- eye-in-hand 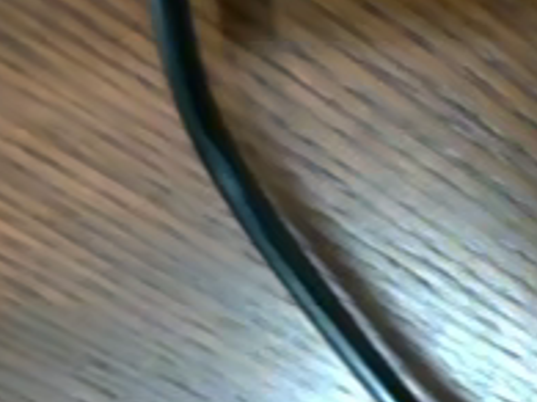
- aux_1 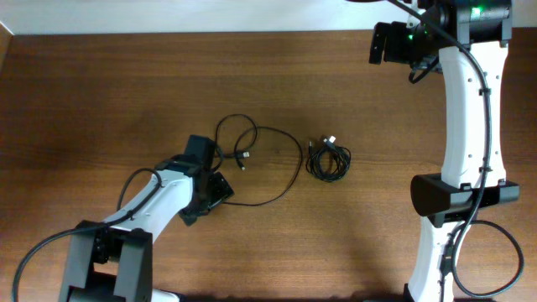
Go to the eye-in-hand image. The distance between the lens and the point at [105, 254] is 94 millimeters.
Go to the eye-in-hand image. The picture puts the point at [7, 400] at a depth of 104 millimeters.
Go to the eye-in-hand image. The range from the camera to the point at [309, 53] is 83 millimeters.
